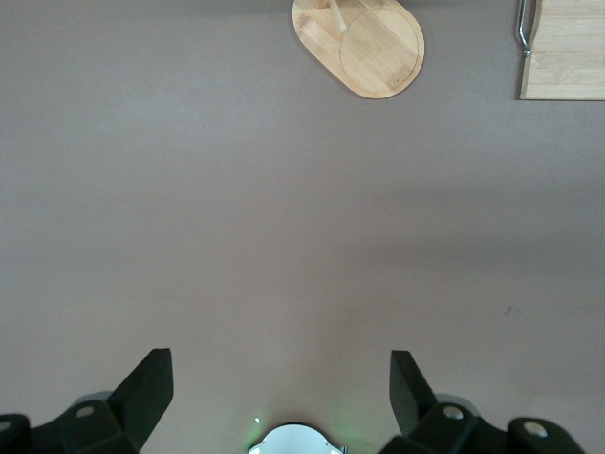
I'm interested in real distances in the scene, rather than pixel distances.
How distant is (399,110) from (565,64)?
24.9cm

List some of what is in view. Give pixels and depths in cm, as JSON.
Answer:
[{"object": "board", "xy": [569, 52], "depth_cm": 54.7}]

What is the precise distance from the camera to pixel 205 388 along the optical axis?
723mm

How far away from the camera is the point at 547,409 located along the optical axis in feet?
2.29

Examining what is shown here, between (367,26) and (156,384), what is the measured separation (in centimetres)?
57.7

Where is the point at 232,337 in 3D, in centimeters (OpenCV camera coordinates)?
(-13.1, 20.9, 69.5)

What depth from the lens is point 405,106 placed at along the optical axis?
590 mm

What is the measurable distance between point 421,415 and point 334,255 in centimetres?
53.8

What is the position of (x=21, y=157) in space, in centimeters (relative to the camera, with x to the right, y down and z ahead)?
(-48.5, -12.0, 63.7)

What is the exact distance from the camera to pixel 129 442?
85mm

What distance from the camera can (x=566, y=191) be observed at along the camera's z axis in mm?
607

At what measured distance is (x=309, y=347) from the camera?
0.69 meters

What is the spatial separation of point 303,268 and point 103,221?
1.196ft

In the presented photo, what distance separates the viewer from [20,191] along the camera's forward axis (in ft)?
2.13

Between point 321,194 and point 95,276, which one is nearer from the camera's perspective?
point 321,194

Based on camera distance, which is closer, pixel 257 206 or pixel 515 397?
pixel 257 206

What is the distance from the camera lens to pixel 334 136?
0.61 meters

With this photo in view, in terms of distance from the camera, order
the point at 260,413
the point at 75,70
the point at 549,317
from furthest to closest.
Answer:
the point at 260,413 > the point at 549,317 > the point at 75,70
